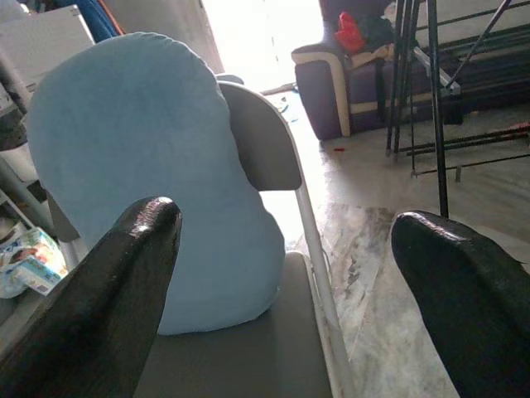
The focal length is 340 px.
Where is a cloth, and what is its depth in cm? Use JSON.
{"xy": [129, 118], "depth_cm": 43.6}
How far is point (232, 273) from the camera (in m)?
0.47
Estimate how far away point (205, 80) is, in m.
0.43
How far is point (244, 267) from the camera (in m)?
0.47
